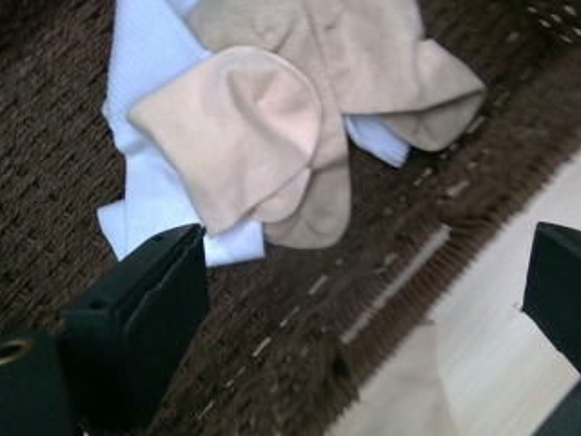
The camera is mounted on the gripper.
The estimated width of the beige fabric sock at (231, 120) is 84 millimetres.
